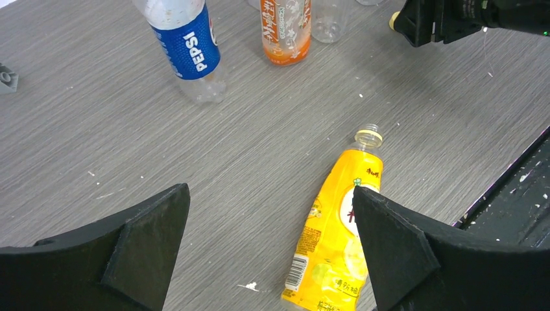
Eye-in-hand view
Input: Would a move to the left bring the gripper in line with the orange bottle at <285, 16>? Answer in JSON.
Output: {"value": false}
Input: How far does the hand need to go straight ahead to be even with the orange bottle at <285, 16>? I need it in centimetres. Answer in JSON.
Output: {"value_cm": 24.1}
